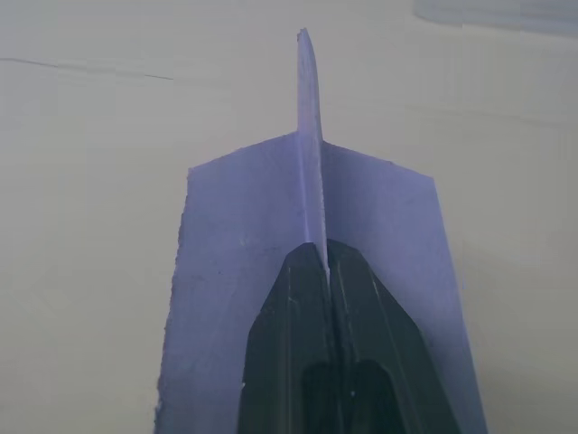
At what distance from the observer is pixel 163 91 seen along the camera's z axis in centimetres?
24.7

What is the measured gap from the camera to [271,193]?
0.381 feet

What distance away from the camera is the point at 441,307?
0.110m

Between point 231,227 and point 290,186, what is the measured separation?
24 millimetres

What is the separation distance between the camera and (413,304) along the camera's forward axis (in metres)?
0.102

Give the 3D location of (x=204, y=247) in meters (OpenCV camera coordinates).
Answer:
(-0.028, 0.011, 0.117)

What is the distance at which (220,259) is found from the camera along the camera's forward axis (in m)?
0.110

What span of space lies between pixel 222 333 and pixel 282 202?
4.3 cm

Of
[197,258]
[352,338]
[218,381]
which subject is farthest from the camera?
[197,258]

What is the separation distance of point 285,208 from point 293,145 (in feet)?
0.085

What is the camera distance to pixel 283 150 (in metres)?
0.125

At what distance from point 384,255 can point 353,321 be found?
0.143ft

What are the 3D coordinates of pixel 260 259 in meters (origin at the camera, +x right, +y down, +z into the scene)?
(-0.008, 0.013, 0.102)

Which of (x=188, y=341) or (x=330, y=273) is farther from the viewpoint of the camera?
(x=188, y=341)

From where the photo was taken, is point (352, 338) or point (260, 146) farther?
point (260, 146)

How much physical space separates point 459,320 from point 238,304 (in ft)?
0.227

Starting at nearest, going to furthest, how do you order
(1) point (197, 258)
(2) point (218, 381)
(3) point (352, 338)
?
(3) point (352, 338) → (2) point (218, 381) → (1) point (197, 258)

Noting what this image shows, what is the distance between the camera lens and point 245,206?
4.74 inches

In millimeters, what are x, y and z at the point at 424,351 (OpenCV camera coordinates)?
(23, 24, 61)

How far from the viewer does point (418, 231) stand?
0.115m

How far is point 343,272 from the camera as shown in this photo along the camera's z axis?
0.075 m

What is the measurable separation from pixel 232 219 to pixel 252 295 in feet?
0.103
